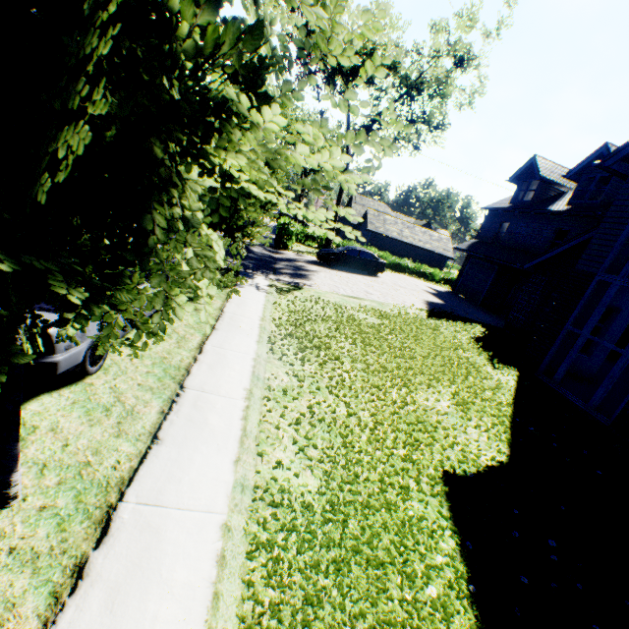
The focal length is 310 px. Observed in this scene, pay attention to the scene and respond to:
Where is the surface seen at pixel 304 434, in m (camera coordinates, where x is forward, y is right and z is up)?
(5.47, -0.18, -2.10)

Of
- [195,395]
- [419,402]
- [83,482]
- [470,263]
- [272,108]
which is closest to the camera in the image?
[272,108]

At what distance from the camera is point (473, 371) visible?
10.0 meters

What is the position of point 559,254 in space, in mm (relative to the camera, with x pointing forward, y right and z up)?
(14758, 11506, 2836)

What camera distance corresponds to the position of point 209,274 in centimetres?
162

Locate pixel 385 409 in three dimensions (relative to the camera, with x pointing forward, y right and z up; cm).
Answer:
(704, 160, -212)

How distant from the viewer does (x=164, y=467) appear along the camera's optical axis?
4047 mm

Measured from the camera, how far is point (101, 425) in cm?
432

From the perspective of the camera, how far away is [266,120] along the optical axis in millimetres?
1154

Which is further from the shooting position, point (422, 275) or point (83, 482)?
point (422, 275)

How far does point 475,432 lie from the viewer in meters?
6.85

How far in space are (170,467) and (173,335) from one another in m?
3.67

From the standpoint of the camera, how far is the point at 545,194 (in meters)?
21.0

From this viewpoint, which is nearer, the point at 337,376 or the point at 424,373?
the point at 337,376

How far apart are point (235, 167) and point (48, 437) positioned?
14.3 feet

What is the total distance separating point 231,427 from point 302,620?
2626mm

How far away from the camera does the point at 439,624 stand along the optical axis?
3383 millimetres

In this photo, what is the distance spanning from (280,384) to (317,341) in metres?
3.04

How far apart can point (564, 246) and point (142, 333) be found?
1760 centimetres

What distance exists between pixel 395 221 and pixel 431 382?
3287cm

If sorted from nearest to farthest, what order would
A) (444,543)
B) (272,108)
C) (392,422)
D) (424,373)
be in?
(272,108)
(444,543)
(392,422)
(424,373)

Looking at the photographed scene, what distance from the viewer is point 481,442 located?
6562 millimetres

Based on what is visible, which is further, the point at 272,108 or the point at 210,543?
the point at 210,543
